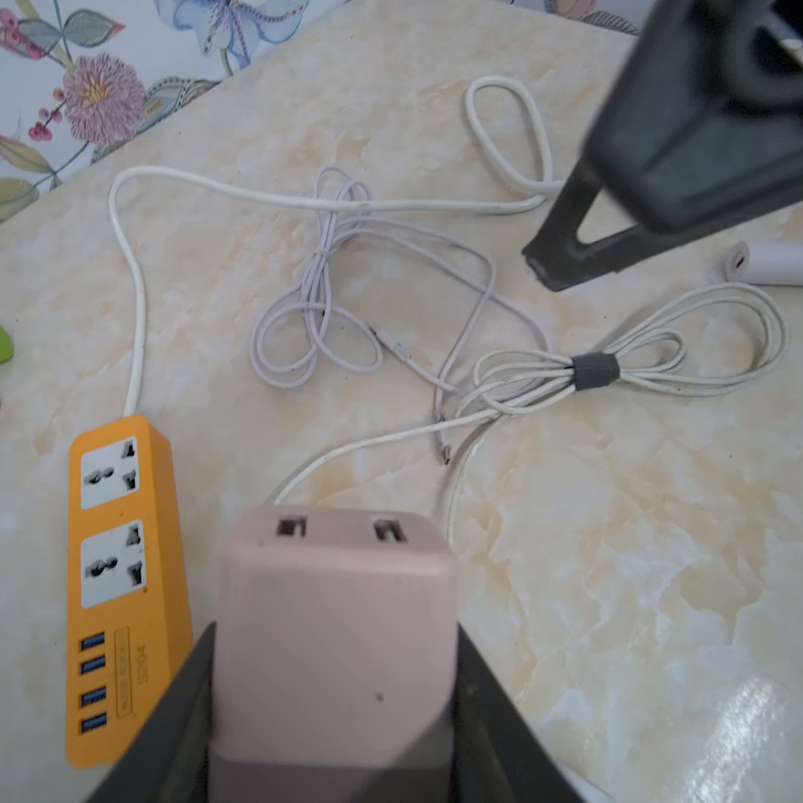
Should the end effector go left or right so it's aligned with the orange power strip located at column 123, row 555?
left
would 2 inches of forward travel leave the gripper short of the orange power strip located at column 123, row 555
Answer yes or no.
yes
